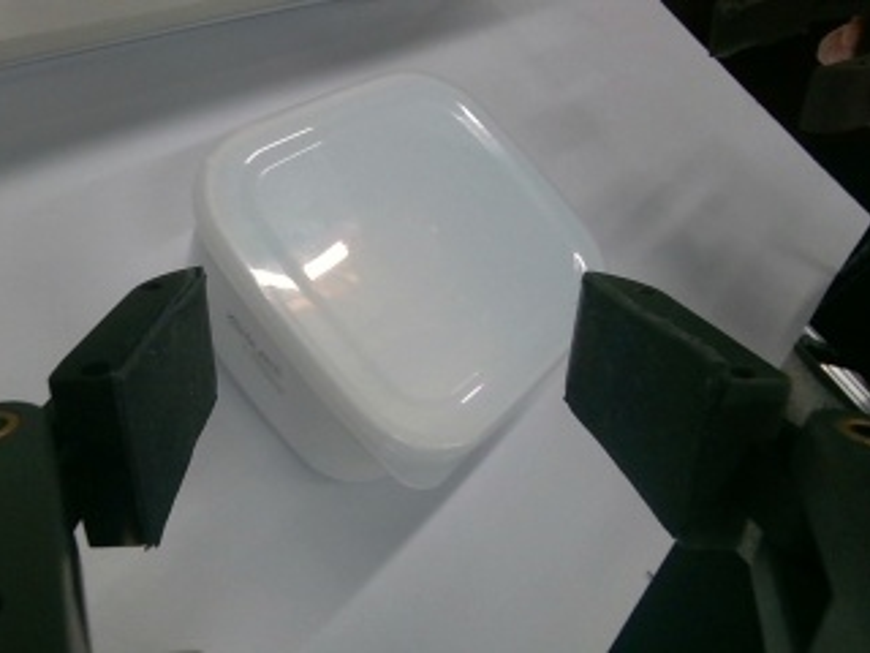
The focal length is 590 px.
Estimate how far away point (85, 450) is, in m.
0.071
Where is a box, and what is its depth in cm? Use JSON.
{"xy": [395, 257], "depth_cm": 17.3}
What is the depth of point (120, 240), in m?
0.212
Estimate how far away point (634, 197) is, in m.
0.354
